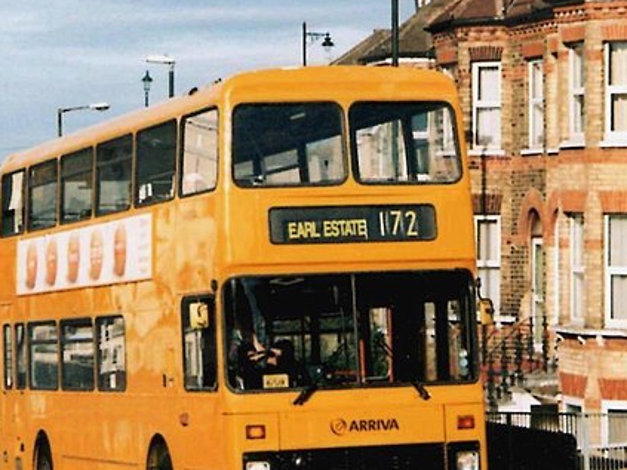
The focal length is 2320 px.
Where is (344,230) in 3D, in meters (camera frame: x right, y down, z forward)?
(0.30, -0.04, 22.43)

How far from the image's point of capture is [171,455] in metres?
24.2

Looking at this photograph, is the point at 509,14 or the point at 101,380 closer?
the point at 101,380

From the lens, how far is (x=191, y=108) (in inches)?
922

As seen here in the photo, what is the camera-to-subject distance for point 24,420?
31.3 m

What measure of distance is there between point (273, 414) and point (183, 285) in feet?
6.23

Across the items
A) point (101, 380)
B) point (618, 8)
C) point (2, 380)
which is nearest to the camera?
point (101, 380)

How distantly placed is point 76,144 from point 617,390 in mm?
17444

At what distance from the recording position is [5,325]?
3194 centimetres

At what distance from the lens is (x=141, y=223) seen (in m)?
24.9

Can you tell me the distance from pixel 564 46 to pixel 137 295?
2041cm

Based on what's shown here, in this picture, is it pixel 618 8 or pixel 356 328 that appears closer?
pixel 356 328

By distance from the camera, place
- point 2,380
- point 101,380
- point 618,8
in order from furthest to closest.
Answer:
point 618,8, point 2,380, point 101,380

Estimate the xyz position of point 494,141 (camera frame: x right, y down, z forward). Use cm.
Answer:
(381, -196, 4885)

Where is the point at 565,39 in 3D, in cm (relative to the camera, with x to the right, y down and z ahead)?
(474, -368, 4372)

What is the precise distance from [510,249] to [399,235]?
25892 millimetres

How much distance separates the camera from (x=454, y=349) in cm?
2282

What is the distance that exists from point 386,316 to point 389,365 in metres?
0.48

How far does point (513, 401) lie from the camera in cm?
4698

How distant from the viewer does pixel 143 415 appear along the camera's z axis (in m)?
25.2

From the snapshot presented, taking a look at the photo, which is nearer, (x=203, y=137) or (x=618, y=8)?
(x=203, y=137)

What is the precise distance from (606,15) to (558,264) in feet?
16.8

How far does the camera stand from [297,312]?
2229 cm
